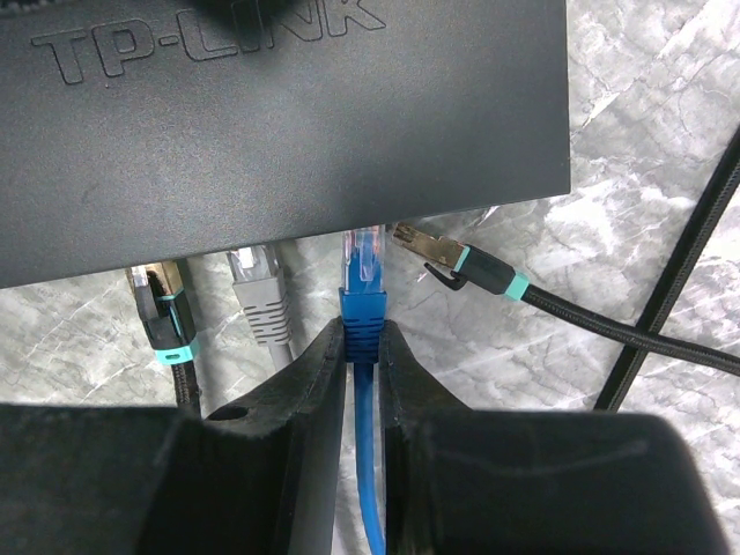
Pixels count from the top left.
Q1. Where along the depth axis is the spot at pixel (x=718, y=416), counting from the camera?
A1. 6.6 in.

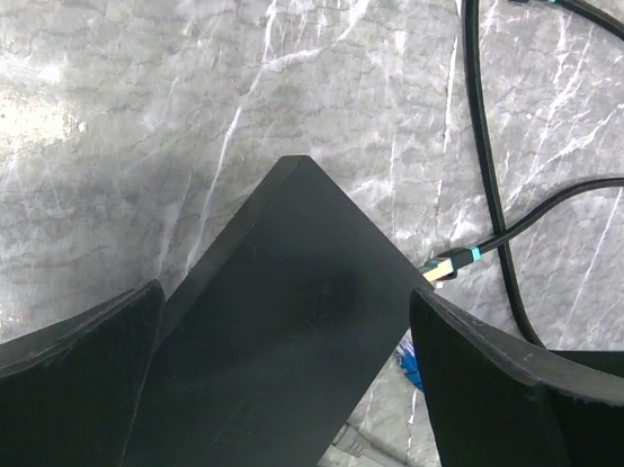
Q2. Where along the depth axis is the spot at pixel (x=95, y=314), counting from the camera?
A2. 4.3 in.

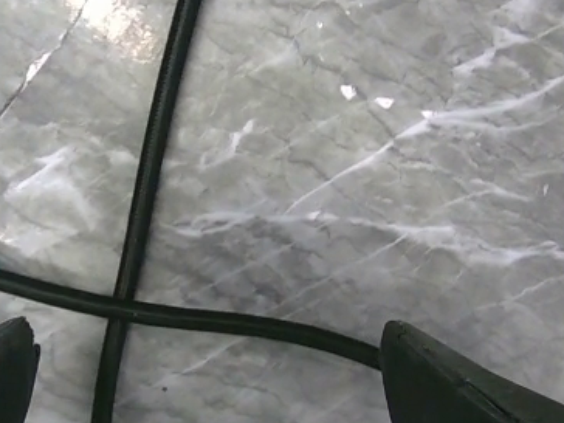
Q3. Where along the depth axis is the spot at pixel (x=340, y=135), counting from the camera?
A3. 6.9 in.

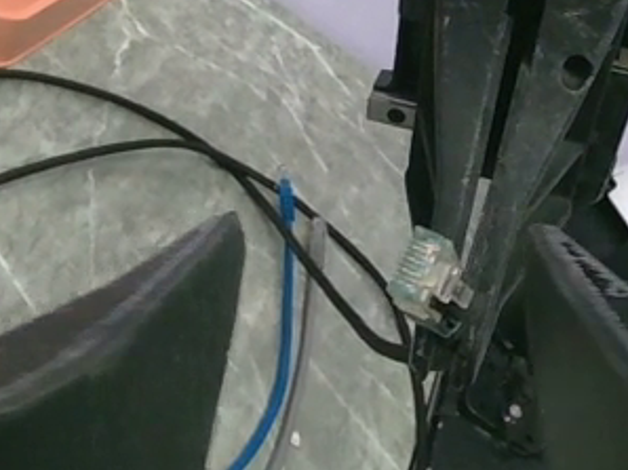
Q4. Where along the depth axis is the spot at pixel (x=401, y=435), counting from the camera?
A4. 20.7 in.

